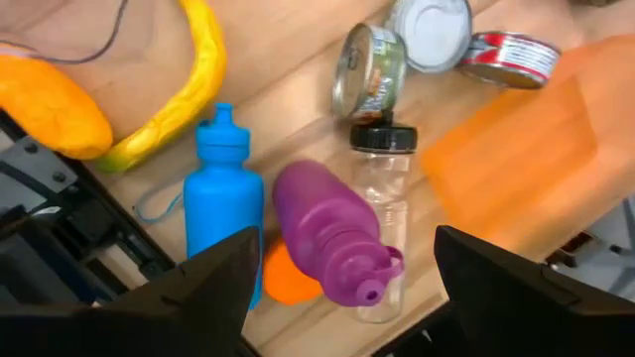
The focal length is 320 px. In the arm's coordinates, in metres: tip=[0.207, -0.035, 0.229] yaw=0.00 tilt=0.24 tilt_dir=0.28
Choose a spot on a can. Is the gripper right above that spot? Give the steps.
Can: pixel (371, 63)
Going straight down, the gripper lands at: (276, 136)
Offset right in the image ≈ 0.071 m
Offset up in the image ≈ 0.068 m
Image right, in the arm's axes = (cos(yaw), sin(yaw)) = (cos(0.00), sin(0.00)) = (1.000, 0.000)
Image up, in the arm's axes = (-sin(yaw), cos(yaw)) = (0.000, 1.000)
Move = offset right · image right + offset up · image up = 0.071 · (1.000, 0.000) + 0.068 · (0.000, 1.000) = (0.071, 0.068) m
Goal = tip + move = (0.207, -0.035) + (0.071, 0.068) = (0.278, 0.033) m
Distance to move = √(0.071² + 0.068²) = 0.098 m
Lined up (within 0.02 m)? 0.098 ≥ 0.02, so no
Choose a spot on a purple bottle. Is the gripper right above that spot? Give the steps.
Purple bottle: pixel (329, 224)
Going straight down, the gripper lands at: (276, 136)
Offset right in the image ≈ 0.020 m
Offset up in the image ≈ -0.042 m
Image right, in the arm's axes = (cos(yaw), sin(yaw)) = (cos(0.00), sin(0.00)) = (1.000, 0.000)
Image up, in the arm's axes = (-sin(yaw), cos(yaw)) = (0.000, 1.000)
Move = offset right · image right + offset up · image up = 0.020 · (1.000, 0.000) + (-0.042) · (0.000, 1.000) = (0.020, -0.042) m
Goal = tip + move = (0.207, -0.035) + (0.020, -0.042) = (0.227, -0.077) m
Distance to move = √(0.020² + (-0.042)²) = 0.047 m
Lined up (within 0.02 m)? 0.047 ≥ 0.02, so no
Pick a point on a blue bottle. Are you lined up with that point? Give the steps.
Blue bottle: pixel (223, 188)
Going straight down, the gripper lands at: (276, 136)
Offset right in the image ≈ -0.054 m
Offset up in the image ≈ -0.034 m
Image right, in the arm's axes = (cos(yaw), sin(yaw)) = (cos(0.00), sin(0.00)) = (1.000, 0.000)
Image up, in the arm's axes = (-sin(yaw), cos(yaw)) = (0.000, 1.000)
Move = offset right · image right + offset up · image up = -0.054 · (1.000, 0.000) + (-0.034) · (0.000, 1.000) = (-0.054, -0.034) m
Goal = tip + move = (0.207, -0.035) + (-0.054, -0.034) = (0.153, -0.069) m
Distance to move = √((-0.054)² + (-0.034)²) = 0.064 m
Lined up (within 0.02 m)? 0.064 ≥ 0.02, so no
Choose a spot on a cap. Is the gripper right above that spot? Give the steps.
Cap: pixel (380, 138)
Going straight down, the gripper lands at: (276, 136)
Offset right in the image ≈ 0.091 m
Offset up in the image ≈ 0.004 m
Image right, in the arm's axes = (cos(yaw), sin(yaw)) = (cos(0.00), sin(0.00)) = (1.000, 0.000)
Image up, in the arm's axes = (-sin(yaw), cos(yaw)) = (0.000, 1.000)
Move = offset right · image right + offset up · image up = 0.091 · (1.000, 0.000) + 0.004 · (0.000, 1.000) = (0.091, 0.004) m
Goal = tip + move = (0.207, -0.035) + (0.091, 0.004) = (0.298, -0.031) m
Distance to move = √(0.091² + 0.004²) = 0.091 m
Lined up (within 0.02 m)? 0.091 ≥ 0.02, so no
